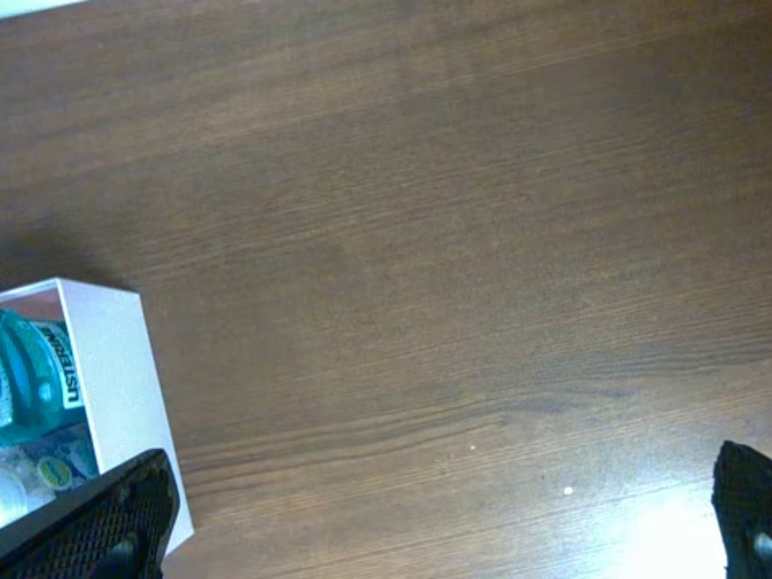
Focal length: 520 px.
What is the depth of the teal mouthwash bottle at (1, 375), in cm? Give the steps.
Real size ≈ 7.5 cm
Opposite edges: (1, 311), (1, 446)
Size in pixels = 446 - 311 = 135 px
Depth = focal length * real size / size in pixels = 520 * 7.5 / 135 = 28.9 cm
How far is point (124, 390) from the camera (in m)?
0.352
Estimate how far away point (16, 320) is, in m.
0.295
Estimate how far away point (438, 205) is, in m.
0.420
